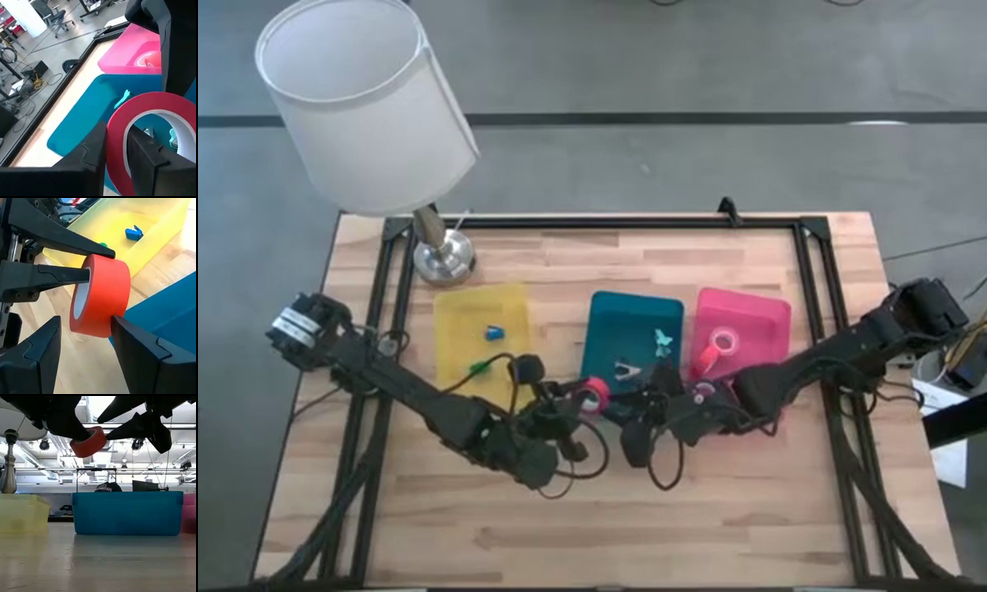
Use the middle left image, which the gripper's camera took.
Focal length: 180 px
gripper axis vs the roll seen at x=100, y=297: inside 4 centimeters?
yes
